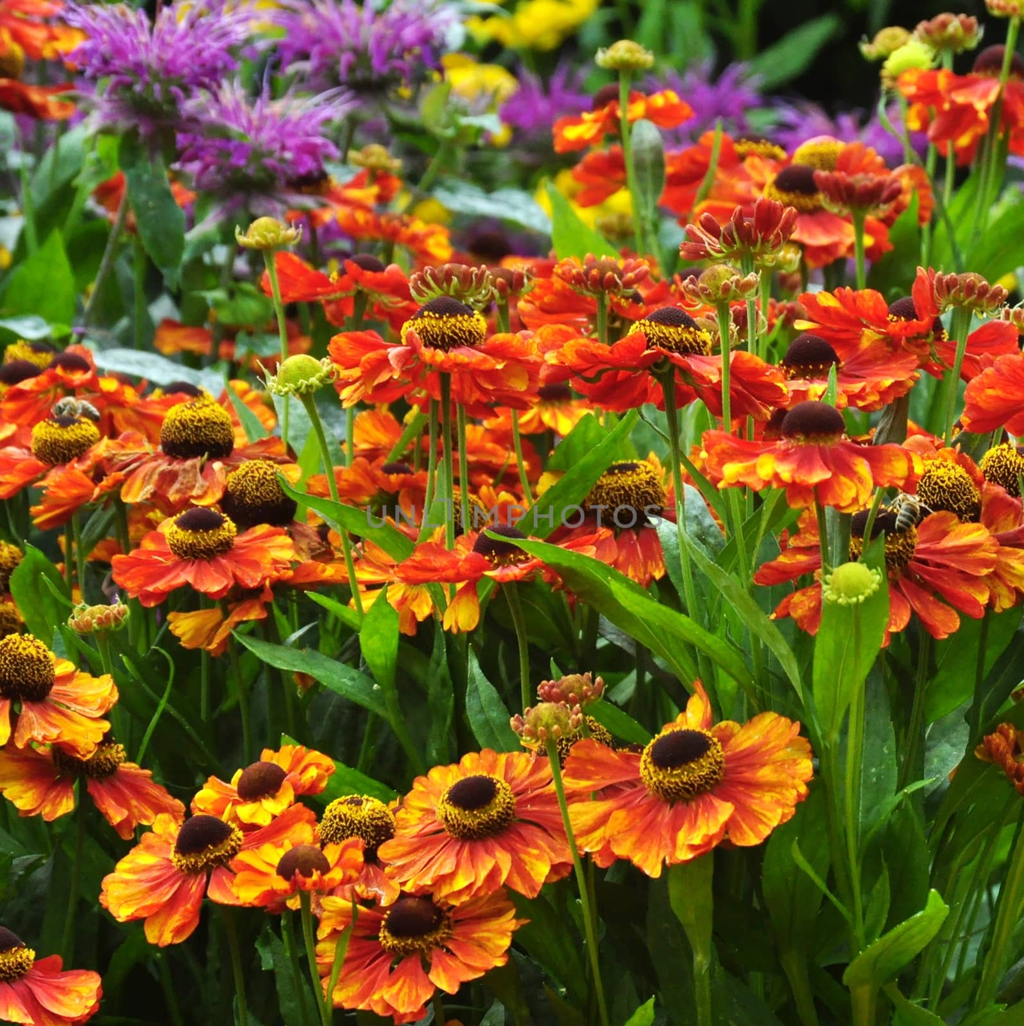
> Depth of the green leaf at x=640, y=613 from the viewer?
51.4 cm
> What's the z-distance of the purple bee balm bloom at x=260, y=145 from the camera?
85.5 cm
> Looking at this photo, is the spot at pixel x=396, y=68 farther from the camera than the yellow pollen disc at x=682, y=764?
yes
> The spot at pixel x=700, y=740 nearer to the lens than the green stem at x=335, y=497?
yes
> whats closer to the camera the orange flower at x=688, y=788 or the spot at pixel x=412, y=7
the orange flower at x=688, y=788
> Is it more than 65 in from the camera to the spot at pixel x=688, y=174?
no
